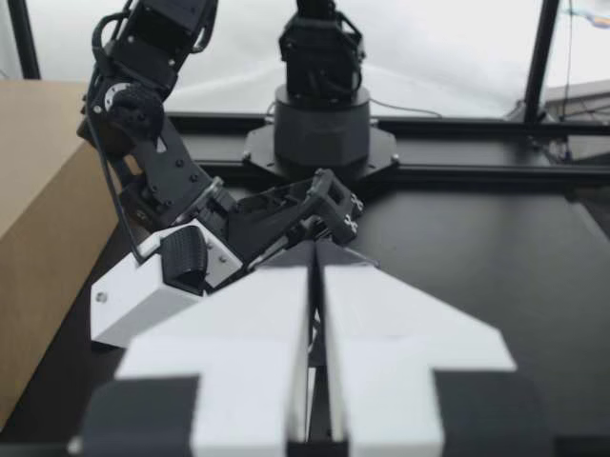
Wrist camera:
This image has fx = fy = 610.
Q1. How distant is the spot at pixel (458,260) from the box at pixel (39,209)? No need to be exact.
A1. That's roughly 39 cm.

Q2. Which of the spot at pixel (560,208) or the box at pixel (39,209) is the shorter distance from the camera?
A2. The box at pixel (39,209), it seems.

Q3. Let me know whether the spot at pixel (40,394) is farther from the camera than 100 cm.
A3. No.

Q4. how about the spot at pixel (587,178), is it farther than 34 cm from the camera
A4. Yes.

Q5. Estimate depth: the spot at pixel (416,150). No need to be exact.
A5. That's 84 cm.

Q6. Looking at this photo, would you say the spot at pixel (370,43) is nearer to the camera than the spot at pixel (566,218)?
A6. No.

Q7. distance from the spot at pixel (566,218) to the spot at pixel (40,394)? No need to be exact.
A7. 56 cm or so.

